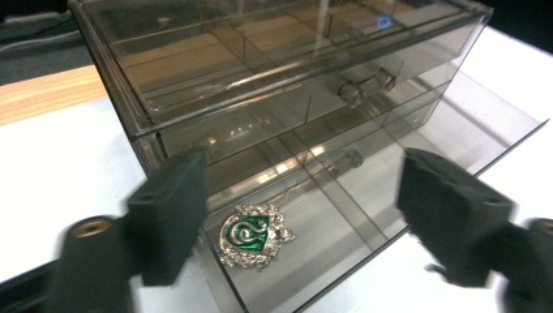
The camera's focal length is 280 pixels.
Question: quick check: pixel column 474, row 291 or pixel column 337, row 80 closer to cam? Use a full sentence.
Answer: Looking at pixel column 474, row 291 and pixel column 337, row 80, the camera sits closer to pixel column 337, row 80.

Question: how far away is the pulled-out bottom drawer near column 364, row 196 from pixel column 162, row 178
Use a full sentence.
Answer: From pixel column 162, row 178 to the pulled-out bottom drawer near column 364, row 196 it is 167 mm.

Question: Based on this photo, what's the distance between pixel column 287, row 205 and pixel column 500, row 125? Use a full sentence.
Answer: The estimated distance from pixel column 500, row 125 to pixel column 287, row 205 is 163 mm.

